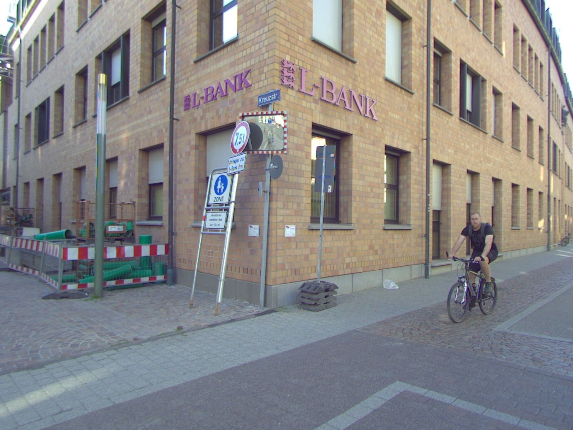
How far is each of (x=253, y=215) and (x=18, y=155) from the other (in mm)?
21412

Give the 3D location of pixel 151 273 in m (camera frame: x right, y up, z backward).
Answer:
(-3.25, -1.36, -8.86)

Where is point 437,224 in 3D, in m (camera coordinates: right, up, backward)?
(5.23, -0.31, -13.48)

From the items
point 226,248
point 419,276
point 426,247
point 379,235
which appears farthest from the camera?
point 426,247

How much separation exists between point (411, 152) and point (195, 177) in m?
6.32

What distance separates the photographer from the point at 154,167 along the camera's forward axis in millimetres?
10614

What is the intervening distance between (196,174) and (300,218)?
2.89 metres

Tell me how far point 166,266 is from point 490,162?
47.1 feet

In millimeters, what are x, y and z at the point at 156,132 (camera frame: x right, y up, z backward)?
(-3529, 2141, -9989)

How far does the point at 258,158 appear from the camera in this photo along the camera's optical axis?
712 cm

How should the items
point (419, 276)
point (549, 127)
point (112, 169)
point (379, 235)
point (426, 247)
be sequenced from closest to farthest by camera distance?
1. point (379, 235)
2. point (419, 276)
3. point (426, 247)
4. point (112, 169)
5. point (549, 127)

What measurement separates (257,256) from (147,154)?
5.79m

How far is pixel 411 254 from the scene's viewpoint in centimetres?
1121

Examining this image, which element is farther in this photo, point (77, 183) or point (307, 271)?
point (77, 183)

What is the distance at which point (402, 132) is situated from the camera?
10747mm

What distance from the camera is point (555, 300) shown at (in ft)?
26.8

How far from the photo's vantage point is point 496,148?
57.2 ft

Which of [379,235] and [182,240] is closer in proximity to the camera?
[182,240]

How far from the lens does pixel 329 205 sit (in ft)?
30.3

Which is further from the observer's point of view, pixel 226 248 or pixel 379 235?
pixel 379 235

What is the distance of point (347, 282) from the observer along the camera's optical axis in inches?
346

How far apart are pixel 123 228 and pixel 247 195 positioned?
12.5ft

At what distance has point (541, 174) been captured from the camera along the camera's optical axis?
970 inches
